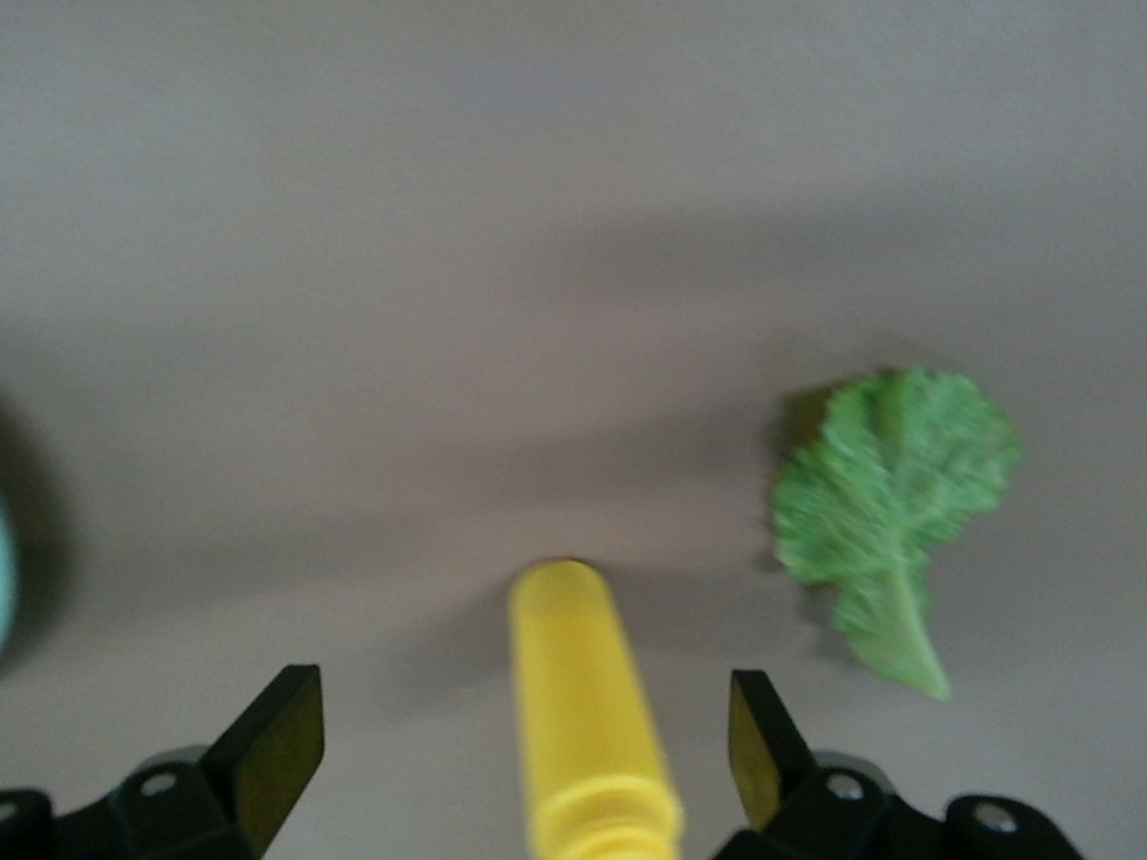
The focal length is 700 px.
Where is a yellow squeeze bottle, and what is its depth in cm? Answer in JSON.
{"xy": [603, 801], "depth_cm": 21.0}
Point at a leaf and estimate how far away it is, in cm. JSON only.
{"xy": [914, 452], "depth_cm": 31.8}
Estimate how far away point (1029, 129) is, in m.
0.29
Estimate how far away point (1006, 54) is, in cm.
27.9
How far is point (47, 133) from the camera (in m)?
0.25
